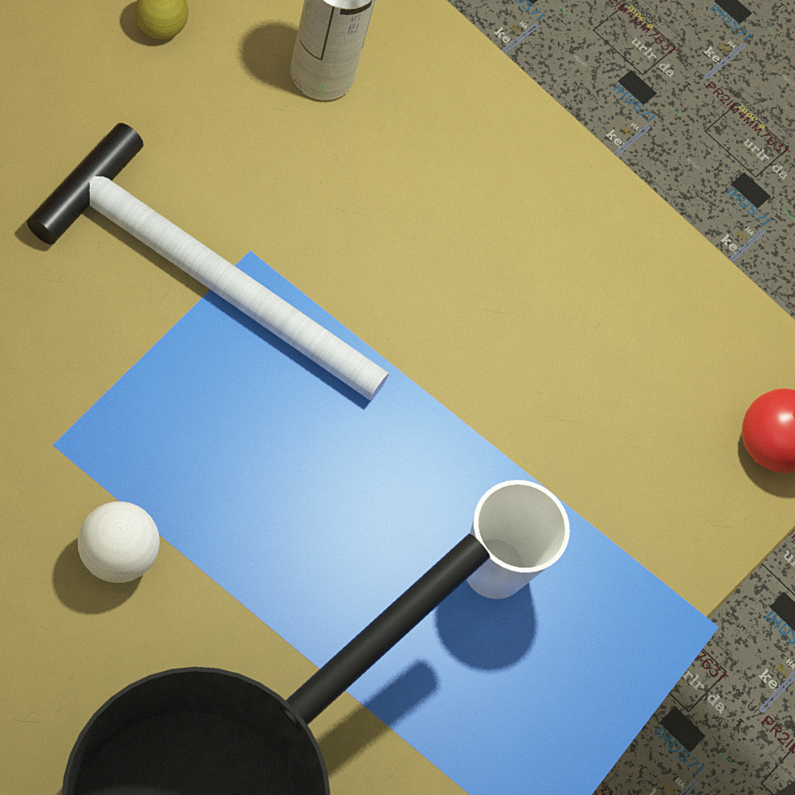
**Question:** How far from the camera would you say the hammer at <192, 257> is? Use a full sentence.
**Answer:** The distance from the camera to the hammer at <192, 257> is 4.8 ft.

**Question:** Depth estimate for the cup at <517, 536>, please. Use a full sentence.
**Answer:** Relative to the camera, the cup at <517, 536> sits at a depth of 4.6 ft.

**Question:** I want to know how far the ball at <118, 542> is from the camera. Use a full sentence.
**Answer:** The photo places the ball at <118, 542> at a depth of 4.4 ft.

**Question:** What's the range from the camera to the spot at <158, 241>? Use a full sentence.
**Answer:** The depth of the spot at <158, 241> is 4.8 ft.

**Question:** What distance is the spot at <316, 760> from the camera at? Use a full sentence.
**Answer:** Seen from the camera, the spot at <316, 760> lies at a depth of 4.1 ft.

